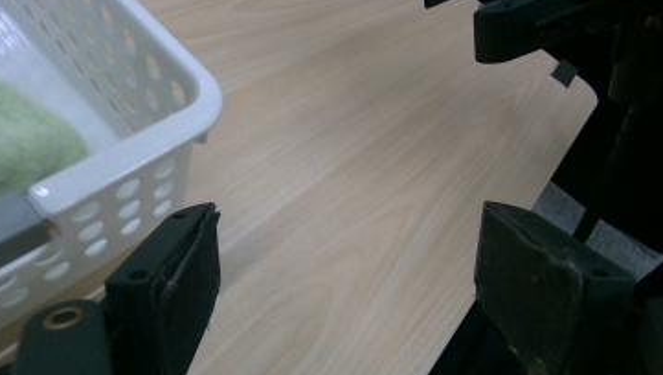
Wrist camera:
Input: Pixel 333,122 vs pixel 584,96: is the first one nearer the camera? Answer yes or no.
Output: yes
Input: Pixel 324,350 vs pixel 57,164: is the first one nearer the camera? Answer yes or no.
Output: no
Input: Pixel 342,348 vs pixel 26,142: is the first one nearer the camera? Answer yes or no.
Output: no
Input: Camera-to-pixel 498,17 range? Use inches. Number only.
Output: 6.4
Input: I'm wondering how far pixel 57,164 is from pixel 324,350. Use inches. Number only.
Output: 5.3
